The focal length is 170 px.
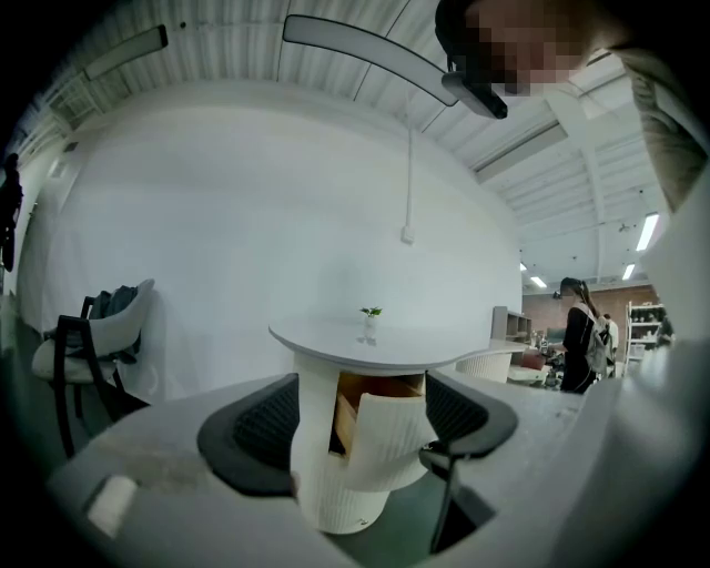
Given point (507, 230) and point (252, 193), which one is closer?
point (252, 193)

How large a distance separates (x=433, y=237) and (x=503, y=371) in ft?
2.982

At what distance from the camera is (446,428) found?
0.076 meters

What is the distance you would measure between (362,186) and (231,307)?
95.5 cm

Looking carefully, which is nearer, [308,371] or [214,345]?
[308,371]

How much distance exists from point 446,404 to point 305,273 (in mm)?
764

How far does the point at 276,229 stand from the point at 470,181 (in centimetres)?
191.9

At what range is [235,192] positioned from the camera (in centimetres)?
66.2

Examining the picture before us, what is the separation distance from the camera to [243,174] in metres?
0.676

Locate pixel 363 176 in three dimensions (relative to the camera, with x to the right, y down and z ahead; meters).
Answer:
(0.023, -0.689, 0.925)

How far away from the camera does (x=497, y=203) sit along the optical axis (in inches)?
63.34

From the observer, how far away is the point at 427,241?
1062 millimetres

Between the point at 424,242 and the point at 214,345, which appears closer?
the point at 214,345

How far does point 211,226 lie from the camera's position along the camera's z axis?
24.20 inches

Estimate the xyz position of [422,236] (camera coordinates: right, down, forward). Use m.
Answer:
(0.416, -0.339, 1.048)

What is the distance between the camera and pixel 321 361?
23.2 cm

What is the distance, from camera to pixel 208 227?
0.608 metres

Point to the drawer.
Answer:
(388, 438)
